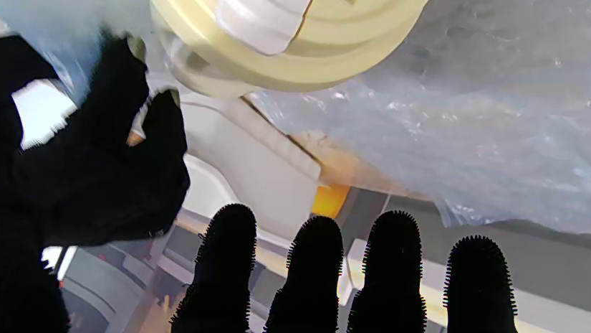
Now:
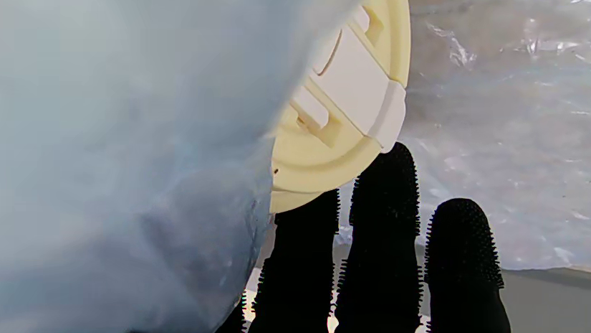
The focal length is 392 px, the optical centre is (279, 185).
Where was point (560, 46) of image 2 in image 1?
out of view
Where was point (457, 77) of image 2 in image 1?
out of view
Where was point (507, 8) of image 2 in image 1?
out of view
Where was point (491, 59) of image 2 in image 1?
out of view
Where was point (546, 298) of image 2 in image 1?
out of view
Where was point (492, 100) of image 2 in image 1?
out of view
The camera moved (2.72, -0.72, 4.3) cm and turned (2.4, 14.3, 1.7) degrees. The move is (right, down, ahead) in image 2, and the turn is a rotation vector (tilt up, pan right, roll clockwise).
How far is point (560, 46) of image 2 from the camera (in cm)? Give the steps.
Same point in image 1: out of view, so can't triangulate
Depth by eye ≈ 13.2 cm
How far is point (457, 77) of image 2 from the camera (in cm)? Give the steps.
Same point in image 1: out of view, so can't triangulate
Depth by eye ≈ 16.2 cm
